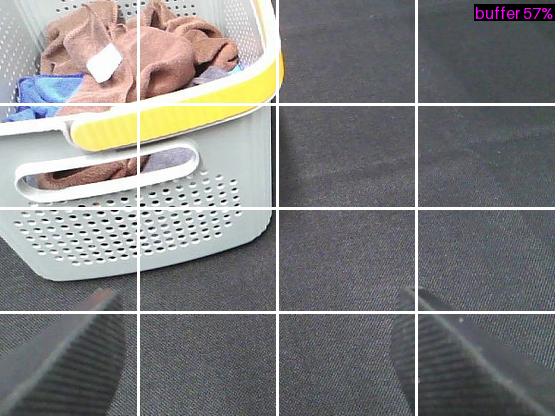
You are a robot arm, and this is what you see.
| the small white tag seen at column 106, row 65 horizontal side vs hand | left |
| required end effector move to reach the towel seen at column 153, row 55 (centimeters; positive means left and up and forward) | +11, +4, +42 |
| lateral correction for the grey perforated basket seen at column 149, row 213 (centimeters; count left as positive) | +8 |
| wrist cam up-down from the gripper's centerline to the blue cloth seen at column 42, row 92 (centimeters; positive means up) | +1 |
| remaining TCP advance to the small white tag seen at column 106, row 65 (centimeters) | 36 |
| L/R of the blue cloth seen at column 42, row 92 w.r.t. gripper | left |
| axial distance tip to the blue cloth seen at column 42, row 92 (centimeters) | 38 |
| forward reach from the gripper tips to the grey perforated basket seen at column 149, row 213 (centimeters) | 23 |
